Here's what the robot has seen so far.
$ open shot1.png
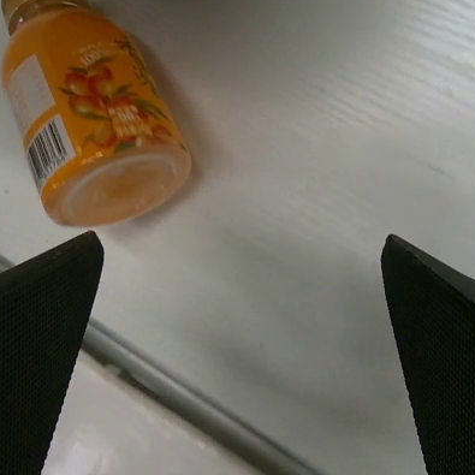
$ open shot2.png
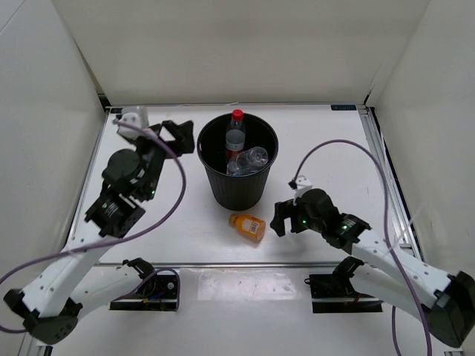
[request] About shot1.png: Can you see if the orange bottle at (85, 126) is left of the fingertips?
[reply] Yes.
